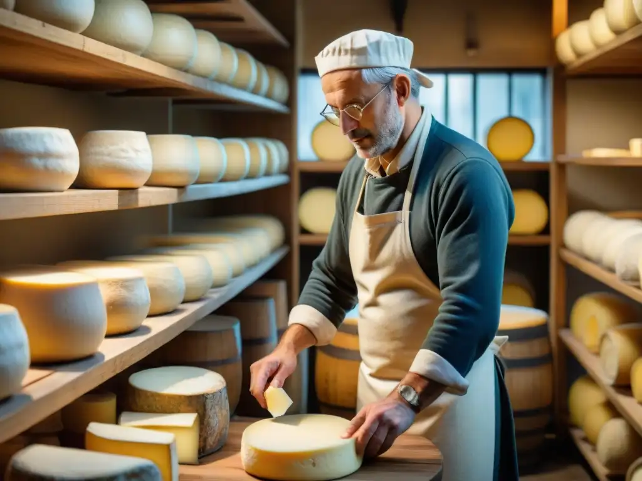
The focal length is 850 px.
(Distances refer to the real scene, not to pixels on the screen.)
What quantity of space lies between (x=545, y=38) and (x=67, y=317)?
3877mm

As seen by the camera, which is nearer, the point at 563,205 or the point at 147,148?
the point at 147,148

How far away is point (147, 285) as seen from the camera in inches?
83.0

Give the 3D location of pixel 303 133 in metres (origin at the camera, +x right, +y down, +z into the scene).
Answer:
(-0.11, -0.66, 5.20)

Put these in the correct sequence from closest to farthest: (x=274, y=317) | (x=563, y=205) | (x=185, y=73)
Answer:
(x=185, y=73)
(x=274, y=317)
(x=563, y=205)

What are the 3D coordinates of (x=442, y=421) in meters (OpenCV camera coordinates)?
(0.30, 0.46, 2.14)

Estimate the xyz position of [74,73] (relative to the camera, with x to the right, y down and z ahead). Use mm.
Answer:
(-621, -421, 2150)

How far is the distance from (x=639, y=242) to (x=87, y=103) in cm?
205

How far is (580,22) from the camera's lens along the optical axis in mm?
4043

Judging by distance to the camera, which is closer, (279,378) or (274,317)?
(279,378)

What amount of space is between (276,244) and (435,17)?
5.49ft

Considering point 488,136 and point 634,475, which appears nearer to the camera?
point 634,475

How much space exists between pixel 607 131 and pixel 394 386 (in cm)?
312

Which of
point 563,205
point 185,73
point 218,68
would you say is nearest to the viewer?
point 185,73

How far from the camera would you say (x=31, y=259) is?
2314 millimetres

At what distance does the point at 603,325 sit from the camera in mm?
3826

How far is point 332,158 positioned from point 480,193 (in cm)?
276

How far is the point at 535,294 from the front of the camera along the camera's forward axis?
4895 mm

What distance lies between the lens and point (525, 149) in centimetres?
457

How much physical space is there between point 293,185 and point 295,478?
3053 millimetres

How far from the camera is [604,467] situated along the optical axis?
3.47 metres

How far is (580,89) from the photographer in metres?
4.84

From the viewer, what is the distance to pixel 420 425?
7.13ft
